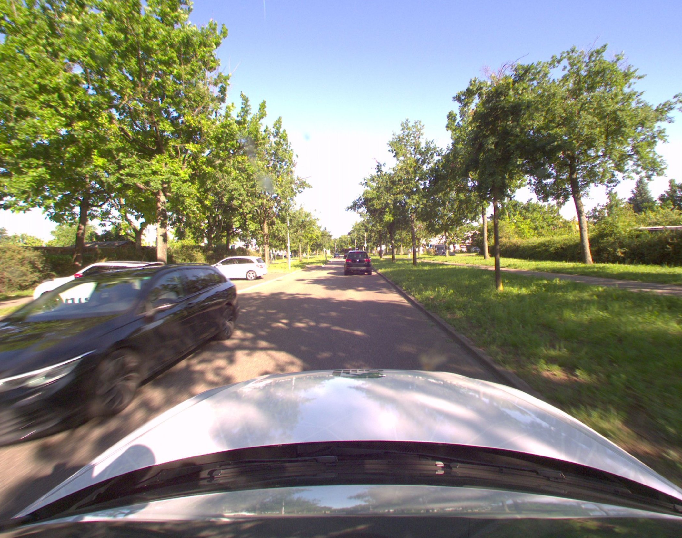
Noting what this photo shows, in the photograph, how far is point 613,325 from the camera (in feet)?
15.4

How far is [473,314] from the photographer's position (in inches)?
244

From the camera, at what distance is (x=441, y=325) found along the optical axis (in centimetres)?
630

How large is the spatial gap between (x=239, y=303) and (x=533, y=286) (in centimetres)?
801

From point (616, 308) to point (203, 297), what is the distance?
740 cm

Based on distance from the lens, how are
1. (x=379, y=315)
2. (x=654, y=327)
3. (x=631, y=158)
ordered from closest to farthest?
(x=654, y=327), (x=379, y=315), (x=631, y=158)

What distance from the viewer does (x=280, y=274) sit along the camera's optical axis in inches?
1036

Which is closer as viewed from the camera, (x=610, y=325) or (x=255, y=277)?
(x=610, y=325)

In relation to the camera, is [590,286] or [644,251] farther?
[644,251]

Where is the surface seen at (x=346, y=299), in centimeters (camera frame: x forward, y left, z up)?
(1048, -19, -98)

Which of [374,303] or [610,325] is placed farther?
[374,303]

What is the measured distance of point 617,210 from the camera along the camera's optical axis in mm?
56757

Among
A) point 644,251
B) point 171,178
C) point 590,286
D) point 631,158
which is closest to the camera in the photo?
point 590,286

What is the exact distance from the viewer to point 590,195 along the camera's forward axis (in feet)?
50.1

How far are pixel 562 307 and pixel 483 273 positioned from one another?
319 inches

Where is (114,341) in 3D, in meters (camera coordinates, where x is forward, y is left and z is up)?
(3.58, 2.48, -0.78)

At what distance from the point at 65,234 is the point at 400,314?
88.9 m

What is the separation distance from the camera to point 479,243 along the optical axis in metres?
47.3

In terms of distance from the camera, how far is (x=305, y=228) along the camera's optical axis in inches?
1891

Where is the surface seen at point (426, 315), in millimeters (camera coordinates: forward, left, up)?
(7367, -2026, -1087)

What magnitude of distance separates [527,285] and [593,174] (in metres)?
10.4

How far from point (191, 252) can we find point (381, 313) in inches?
1136

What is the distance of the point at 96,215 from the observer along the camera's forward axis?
23449mm
